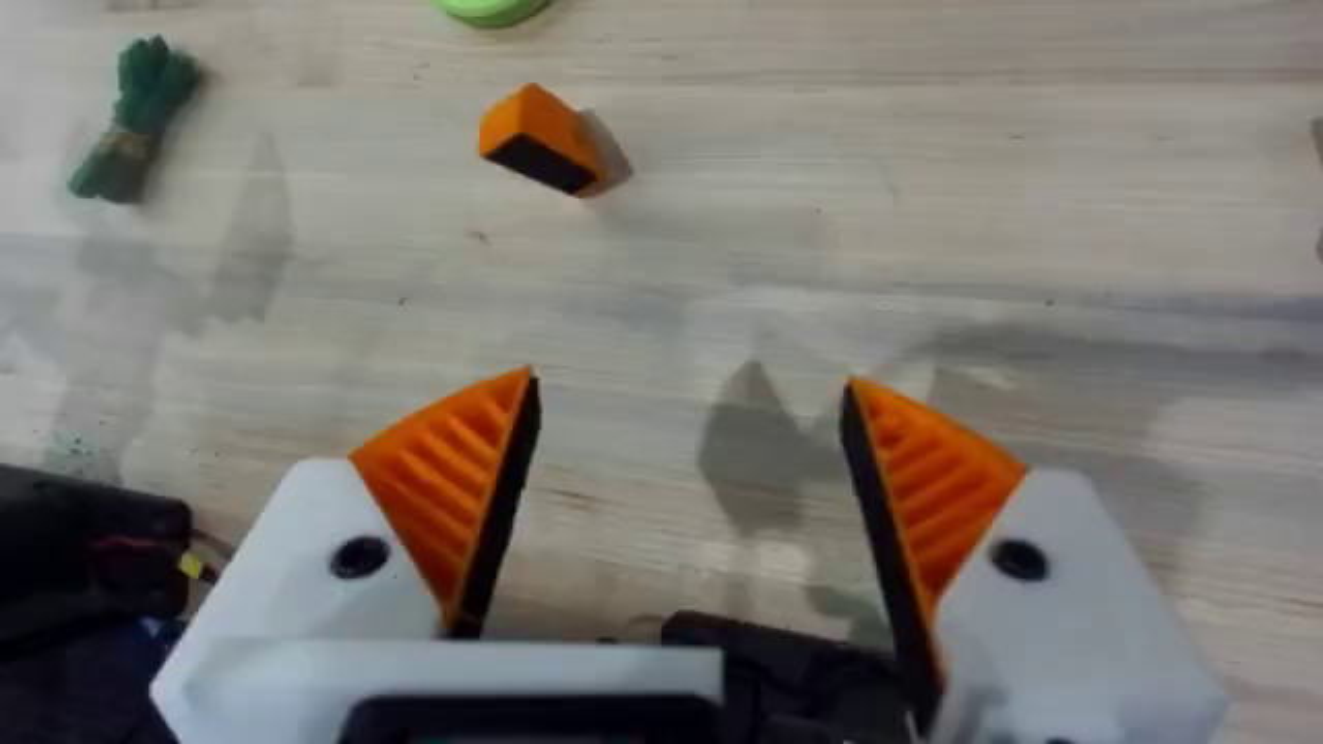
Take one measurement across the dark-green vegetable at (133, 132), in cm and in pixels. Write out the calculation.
Actual size ≈ 9.8 cm
Edge pixels: (107, 201), (168, 45)
Size in the image = sqrt((168 - 107)^2 + (201 - 45)^2) = 168 px
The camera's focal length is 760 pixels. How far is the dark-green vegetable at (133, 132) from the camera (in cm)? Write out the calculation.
Depth = focal length * actual size / size in the image = 760 * 9.8 / 168 = 44.3 cm
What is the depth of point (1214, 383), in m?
0.291
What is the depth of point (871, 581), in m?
0.331
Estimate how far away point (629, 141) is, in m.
0.360
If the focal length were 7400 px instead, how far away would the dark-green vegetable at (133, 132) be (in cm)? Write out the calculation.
Depth = focal length * actual size / size in the image = 7400 * 9.8 / 168 = 431.7 cm
